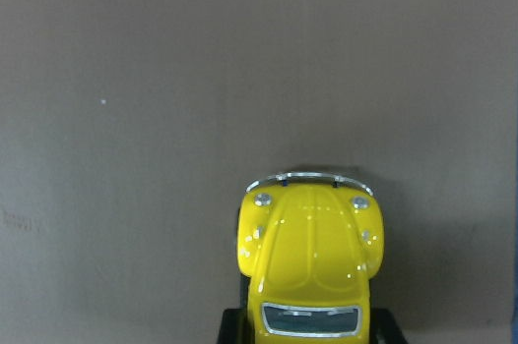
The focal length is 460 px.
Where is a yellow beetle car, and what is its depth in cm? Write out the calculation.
Pixel: (310, 229)
Edges: (248, 289), (368, 289)
Size in pixels = 368 - 248 = 120 px
Physical size ≈ 3.6 cm
Distance = focal length · physical size / size in pixels = 460 · 3.6 / 120 = 13.8 cm
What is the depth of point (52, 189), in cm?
16.8
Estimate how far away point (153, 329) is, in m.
0.171
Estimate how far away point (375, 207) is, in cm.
14.5
